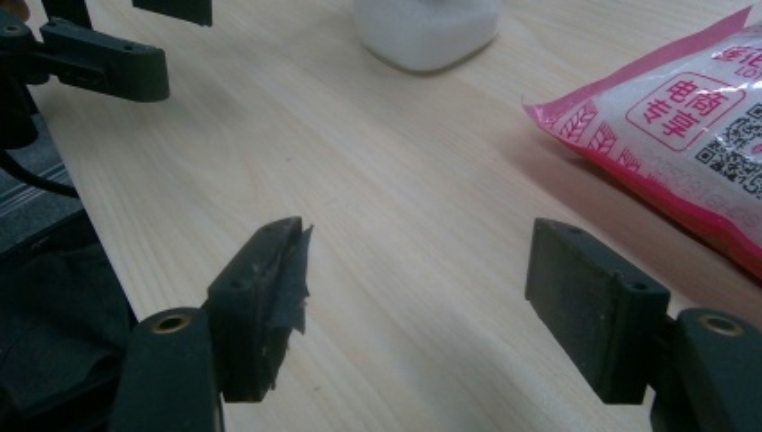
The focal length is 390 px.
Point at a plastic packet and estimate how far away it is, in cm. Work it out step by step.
Position in the image: (662, 121)
Edge pixels: (640, 59), (726, 254)
Apparent size = √((726 - 640)² + (254 - 59)²) = 213 px
Real size ≈ 8.0 cm
Depth = focal length × real size / apparent size = 390 × 8.0 / 213 = 14.6 cm
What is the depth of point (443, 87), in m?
0.21
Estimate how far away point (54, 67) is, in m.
0.15
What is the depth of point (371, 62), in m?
0.23
